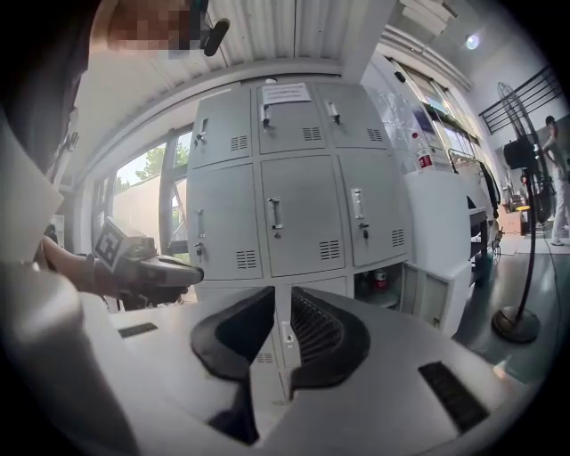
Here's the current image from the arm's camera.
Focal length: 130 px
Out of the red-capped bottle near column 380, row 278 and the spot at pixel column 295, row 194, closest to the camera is the spot at pixel column 295, row 194.
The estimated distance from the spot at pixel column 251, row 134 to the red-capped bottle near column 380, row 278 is 0.907 m.
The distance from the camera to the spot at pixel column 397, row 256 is 0.437 m.
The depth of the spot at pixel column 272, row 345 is 0.433 m.
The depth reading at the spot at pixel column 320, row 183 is 0.463 m.
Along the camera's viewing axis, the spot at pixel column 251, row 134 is 0.480 m out.
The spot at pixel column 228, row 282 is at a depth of 0.450 m.
